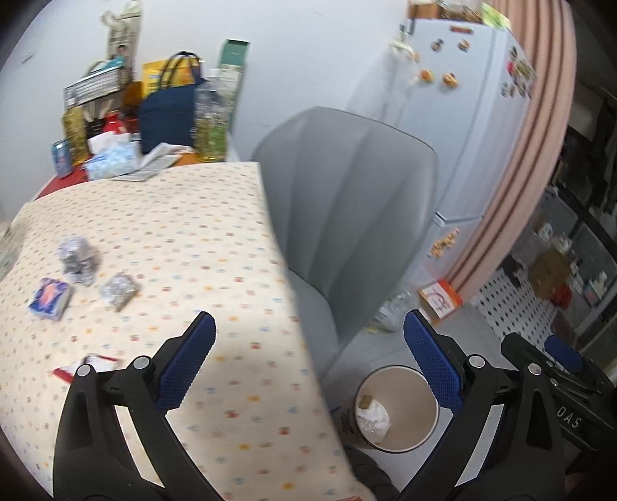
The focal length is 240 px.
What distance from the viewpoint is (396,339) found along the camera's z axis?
105.6 centimetres

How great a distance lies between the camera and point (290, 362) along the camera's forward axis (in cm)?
20.7

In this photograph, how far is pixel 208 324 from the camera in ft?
0.335

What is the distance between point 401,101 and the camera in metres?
0.817

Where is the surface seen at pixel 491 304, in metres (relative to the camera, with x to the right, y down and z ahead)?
(1.374, 0.429, 1.344)

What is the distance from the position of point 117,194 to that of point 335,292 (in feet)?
1.860

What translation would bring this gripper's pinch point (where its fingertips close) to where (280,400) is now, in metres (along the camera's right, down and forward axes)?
(-0.024, 0.100, 0.046)

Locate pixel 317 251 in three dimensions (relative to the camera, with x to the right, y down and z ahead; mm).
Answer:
(27, 12, 640)

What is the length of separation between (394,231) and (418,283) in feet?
2.791

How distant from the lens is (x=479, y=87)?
528mm

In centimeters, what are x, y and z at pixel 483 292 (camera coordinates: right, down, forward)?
(133.5, 34.6, 142.4)

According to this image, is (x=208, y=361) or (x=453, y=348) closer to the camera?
(x=453, y=348)

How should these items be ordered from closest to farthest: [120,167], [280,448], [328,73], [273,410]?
[280,448]
[273,410]
[120,167]
[328,73]

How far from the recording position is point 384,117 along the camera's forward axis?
0.984 m

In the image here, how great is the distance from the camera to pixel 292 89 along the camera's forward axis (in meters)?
0.832

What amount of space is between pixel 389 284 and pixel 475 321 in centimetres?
125.6

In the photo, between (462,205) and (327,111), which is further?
(462,205)

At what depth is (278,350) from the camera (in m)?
0.214

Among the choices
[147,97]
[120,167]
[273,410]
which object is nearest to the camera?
[273,410]

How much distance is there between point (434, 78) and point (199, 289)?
3.506 ft

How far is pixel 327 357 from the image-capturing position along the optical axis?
51.2 centimetres

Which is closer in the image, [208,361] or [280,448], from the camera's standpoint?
[280,448]

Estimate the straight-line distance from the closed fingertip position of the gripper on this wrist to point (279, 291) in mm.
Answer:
147

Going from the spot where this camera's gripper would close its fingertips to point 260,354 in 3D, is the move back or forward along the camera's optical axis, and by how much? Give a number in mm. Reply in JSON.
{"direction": "forward", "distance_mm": 77}

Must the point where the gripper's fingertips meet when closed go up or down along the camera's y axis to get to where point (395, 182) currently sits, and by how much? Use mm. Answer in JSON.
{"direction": "up", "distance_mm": 167}

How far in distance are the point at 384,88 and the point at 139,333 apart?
1212 millimetres
